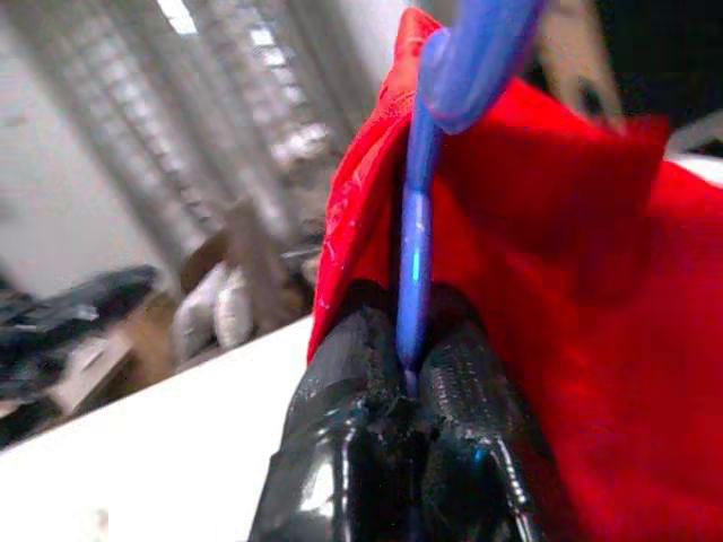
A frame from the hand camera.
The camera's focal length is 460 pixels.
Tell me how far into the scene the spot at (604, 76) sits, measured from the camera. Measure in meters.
In camera coordinates, the spot at (604, 76) has a depth of 0.73 m.

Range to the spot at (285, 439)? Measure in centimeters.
Measured from the camera, the spot at (285, 439) is 6 cm away.

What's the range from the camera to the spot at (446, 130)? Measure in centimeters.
Seen from the camera, the spot at (446, 130) lies at a depth of 6 cm.

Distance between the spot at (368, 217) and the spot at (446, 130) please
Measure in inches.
Between the spot at (368, 217) and the spot at (446, 130), the distance is 1 in.

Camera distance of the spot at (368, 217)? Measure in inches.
Looking through the camera, the spot at (368, 217) is about 3 in away.

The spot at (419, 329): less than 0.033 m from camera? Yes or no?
No

